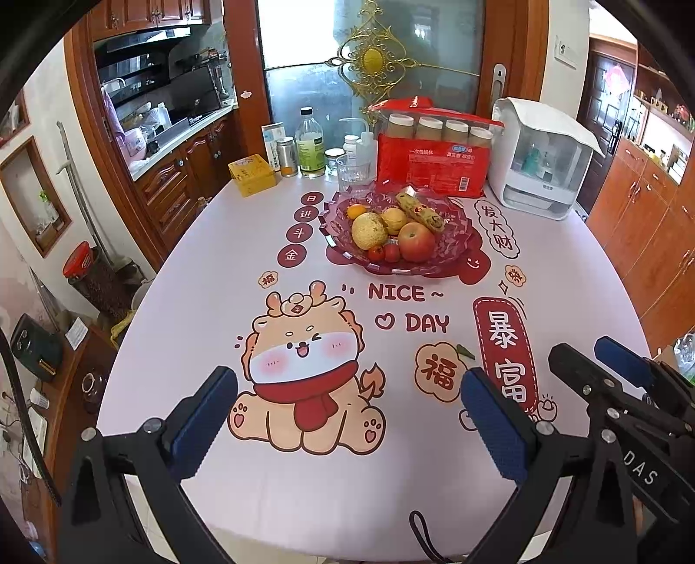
Input: If an object sitting exactly at the photo's centre swapped places with the white dish cabinet at pixel <545, 161>, which way would the white dish cabinet at pixel <545, 161> move, right or left?
Output: left
Input: Hit the white dish cabinet at pixel <545, 161> from its left side, as seen in the image: would it move toward the picture's middle?
Output: no
